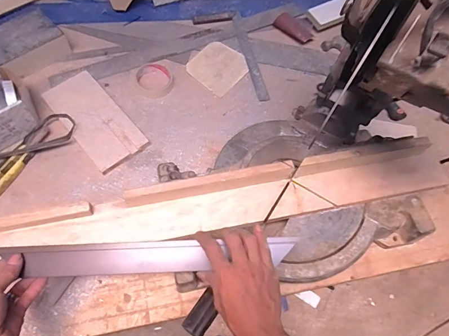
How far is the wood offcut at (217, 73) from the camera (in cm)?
84.3
